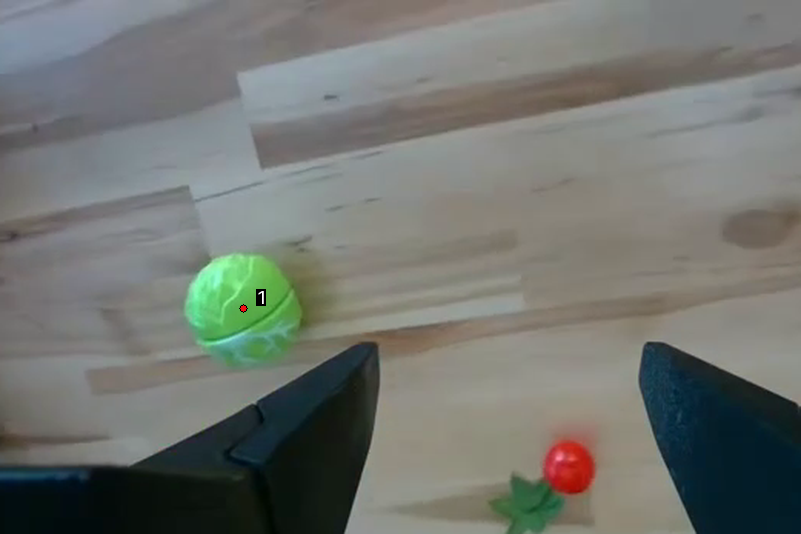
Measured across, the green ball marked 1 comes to 0.046 meters.
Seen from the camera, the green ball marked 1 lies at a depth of 0.213 meters.
